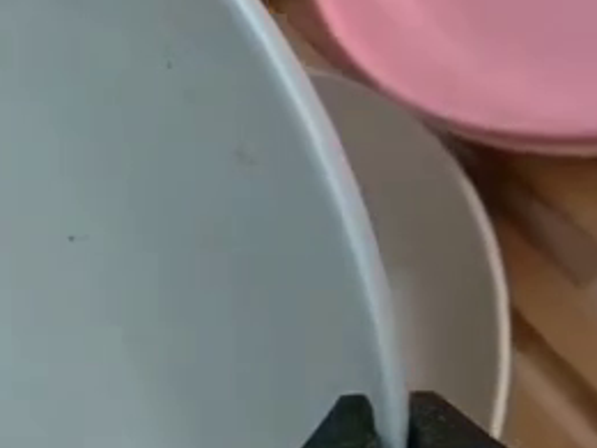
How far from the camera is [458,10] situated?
22.7 centimetres

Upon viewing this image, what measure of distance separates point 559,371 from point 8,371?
0.133 m

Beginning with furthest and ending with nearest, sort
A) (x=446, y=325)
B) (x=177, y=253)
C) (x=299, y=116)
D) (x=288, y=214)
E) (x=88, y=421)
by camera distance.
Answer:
(x=446, y=325) → (x=88, y=421) → (x=177, y=253) → (x=288, y=214) → (x=299, y=116)

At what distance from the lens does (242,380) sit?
13.1 centimetres

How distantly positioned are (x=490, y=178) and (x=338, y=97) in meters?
0.050

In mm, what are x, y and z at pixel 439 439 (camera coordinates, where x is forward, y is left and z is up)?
(86, -17, -26)

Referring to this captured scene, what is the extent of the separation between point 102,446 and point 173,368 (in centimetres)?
3.1

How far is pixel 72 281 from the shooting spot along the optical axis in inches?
6.16

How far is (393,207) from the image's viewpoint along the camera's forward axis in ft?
0.688

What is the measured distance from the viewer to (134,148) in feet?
0.444

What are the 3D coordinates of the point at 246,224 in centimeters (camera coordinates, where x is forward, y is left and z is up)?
(12.0, 0.8, 0.0)

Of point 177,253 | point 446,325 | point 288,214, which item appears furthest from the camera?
point 446,325

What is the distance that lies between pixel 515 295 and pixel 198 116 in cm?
11.3

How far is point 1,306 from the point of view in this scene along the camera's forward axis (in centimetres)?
16.8

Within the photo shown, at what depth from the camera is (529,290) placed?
197 millimetres

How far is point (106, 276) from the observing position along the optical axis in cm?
15.1

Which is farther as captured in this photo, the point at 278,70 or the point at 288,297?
the point at 288,297

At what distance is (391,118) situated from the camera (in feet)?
0.695

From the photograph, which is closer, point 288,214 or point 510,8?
point 288,214

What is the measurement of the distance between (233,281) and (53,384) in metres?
0.062

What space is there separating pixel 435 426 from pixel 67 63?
92 millimetres

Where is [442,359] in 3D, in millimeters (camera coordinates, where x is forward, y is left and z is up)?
(195, -38, -36)

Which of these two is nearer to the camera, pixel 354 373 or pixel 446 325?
pixel 354 373
